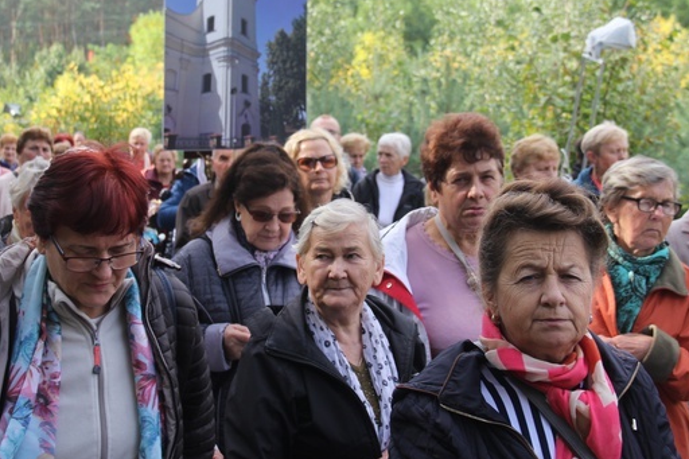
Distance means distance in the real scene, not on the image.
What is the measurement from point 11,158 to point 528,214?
11244 mm

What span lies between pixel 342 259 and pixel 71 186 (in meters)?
1.06

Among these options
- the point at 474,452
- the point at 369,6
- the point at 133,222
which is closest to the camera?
the point at 474,452

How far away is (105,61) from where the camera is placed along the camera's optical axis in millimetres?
58857

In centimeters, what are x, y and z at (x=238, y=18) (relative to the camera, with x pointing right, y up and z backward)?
(-72, 144, -640)

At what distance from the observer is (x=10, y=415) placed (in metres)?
2.44

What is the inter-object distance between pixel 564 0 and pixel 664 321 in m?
22.6

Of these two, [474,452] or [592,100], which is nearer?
[474,452]

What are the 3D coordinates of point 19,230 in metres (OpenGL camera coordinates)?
(-1.41, -0.01, -4.05)

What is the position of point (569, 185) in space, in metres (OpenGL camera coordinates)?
(0.55, 0.11, -2.37)

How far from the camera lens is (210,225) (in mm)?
4142

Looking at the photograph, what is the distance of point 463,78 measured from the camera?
20.9 meters

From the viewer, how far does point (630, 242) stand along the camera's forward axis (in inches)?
153

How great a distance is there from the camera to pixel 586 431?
2130 mm

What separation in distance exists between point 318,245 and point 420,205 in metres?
5.24

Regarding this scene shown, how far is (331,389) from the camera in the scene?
3.03 m

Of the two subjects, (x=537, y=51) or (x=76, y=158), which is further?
(x=537, y=51)

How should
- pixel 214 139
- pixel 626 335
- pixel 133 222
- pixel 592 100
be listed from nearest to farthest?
pixel 133 222 < pixel 626 335 < pixel 214 139 < pixel 592 100

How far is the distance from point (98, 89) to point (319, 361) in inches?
1261

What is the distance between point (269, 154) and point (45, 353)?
6.08 feet

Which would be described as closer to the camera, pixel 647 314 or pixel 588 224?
pixel 588 224

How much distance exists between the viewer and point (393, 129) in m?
19.8

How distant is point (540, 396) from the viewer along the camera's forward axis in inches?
85.8
